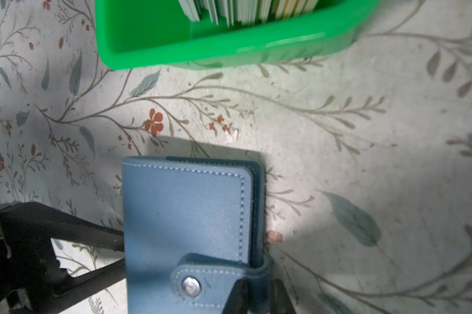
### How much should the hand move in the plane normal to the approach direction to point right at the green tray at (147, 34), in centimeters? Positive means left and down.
4.5, -9.2

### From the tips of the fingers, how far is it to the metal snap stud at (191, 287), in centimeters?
3.1

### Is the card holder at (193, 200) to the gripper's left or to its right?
left

